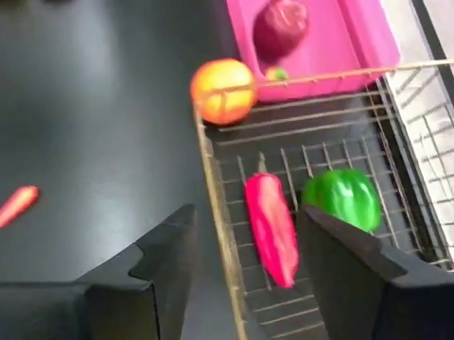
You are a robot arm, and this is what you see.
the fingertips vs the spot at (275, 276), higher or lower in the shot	higher
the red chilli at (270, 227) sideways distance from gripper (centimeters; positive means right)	+3.7
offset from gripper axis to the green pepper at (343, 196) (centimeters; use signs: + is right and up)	(+10.8, -8.0)
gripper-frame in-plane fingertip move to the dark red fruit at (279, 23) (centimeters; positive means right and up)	(+5.1, +8.8)
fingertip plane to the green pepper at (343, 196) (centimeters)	18.3
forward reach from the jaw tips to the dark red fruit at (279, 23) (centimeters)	29.5
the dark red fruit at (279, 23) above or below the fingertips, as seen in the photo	above
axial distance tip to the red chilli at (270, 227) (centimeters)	19.4
